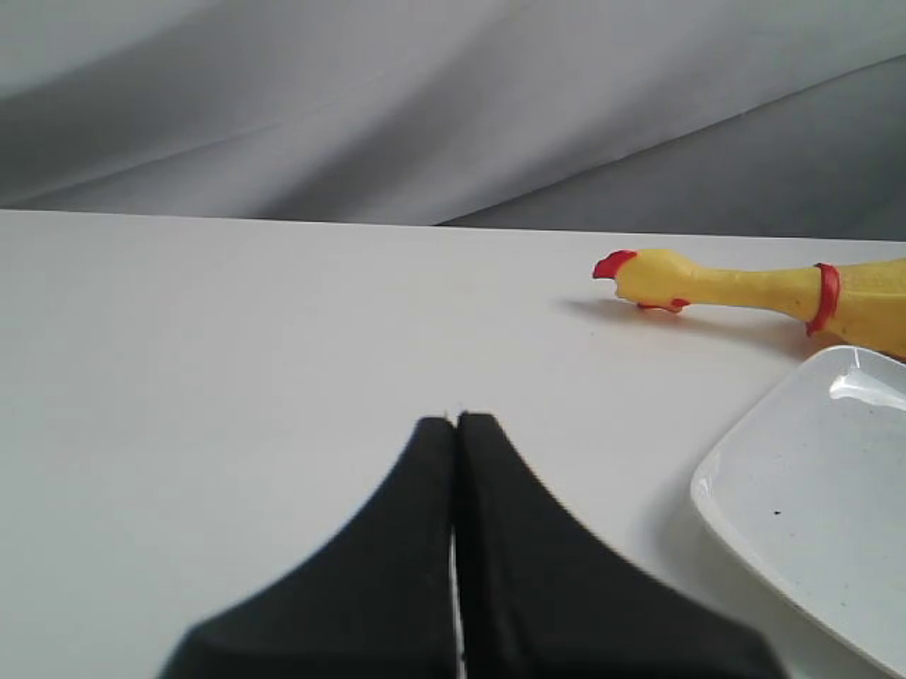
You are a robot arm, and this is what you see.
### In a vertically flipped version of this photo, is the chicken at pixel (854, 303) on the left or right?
right

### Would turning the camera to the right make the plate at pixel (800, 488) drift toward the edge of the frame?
no

